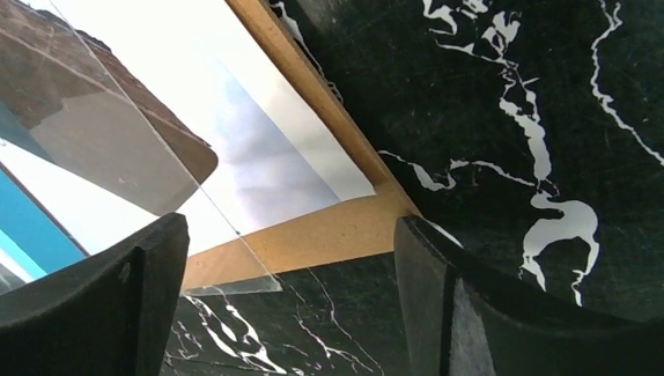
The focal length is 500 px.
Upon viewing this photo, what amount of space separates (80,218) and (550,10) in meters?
0.220

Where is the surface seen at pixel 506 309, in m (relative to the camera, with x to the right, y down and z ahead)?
(0.027, 0.019, 0.079)

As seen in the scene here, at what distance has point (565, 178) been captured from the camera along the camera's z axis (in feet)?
0.425

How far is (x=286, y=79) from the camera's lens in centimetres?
13.5

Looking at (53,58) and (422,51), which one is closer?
(422,51)

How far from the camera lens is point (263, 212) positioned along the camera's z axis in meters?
0.178

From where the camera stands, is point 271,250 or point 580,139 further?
point 271,250

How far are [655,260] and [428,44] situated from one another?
0.277ft

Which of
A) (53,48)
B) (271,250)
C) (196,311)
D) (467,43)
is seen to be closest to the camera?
(467,43)

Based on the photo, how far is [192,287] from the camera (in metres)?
0.242

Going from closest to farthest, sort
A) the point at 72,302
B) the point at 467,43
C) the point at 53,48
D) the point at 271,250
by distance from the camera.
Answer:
the point at 72,302 → the point at 467,43 → the point at 53,48 → the point at 271,250

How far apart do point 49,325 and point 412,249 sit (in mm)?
82

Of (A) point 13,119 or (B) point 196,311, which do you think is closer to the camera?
(A) point 13,119

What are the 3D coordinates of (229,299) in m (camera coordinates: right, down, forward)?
(-0.050, 0.054, 0.245)

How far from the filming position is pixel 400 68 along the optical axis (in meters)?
0.126

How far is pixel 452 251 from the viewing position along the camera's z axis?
11.3cm

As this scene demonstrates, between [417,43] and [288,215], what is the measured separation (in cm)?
7.8

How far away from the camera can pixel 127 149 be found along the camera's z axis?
184 millimetres

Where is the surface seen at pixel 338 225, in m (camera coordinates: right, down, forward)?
(0.002, 0.012, 0.168)

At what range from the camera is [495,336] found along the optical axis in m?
0.074

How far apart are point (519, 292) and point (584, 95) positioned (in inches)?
2.02

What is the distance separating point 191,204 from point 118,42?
68 mm

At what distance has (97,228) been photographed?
23.8 centimetres
